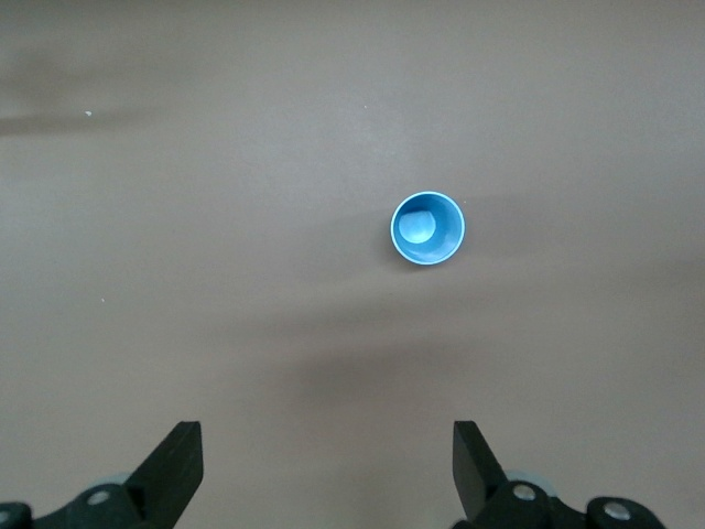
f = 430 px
The z-distance from the camera to the spot at pixel (17, 277) is 59 cm.
In this image, the depth of the spot at pixel (114, 126) is roughly 56 cm.
The depth of the spot at pixel (448, 272) is 58 cm.
As the crow flies, the spot at pixel (544, 297) to the spot at pixel (373, 427) is 30 cm.
The segment joining the spot at pixel (448, 272) and the spot at pixel (20, 92) has a length of 61 cm.
The real-world distance between the spot at pixel (470, 149) and the spot at pixel (114, 126) is approximately 47 cm.
